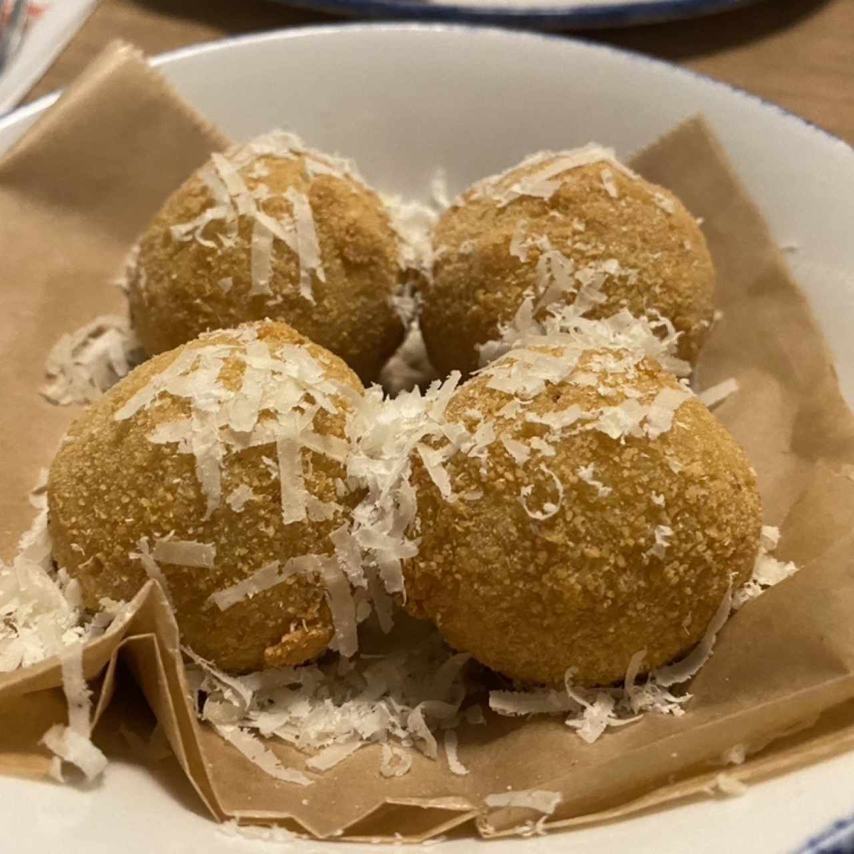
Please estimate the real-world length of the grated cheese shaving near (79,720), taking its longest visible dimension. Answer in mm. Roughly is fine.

20 millimeters.

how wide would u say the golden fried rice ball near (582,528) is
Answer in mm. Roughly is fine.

56 millimeters.

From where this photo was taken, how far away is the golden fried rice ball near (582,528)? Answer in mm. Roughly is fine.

230 millimeters.

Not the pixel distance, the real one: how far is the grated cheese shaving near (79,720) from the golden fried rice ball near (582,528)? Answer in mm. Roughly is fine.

80 millimeters.

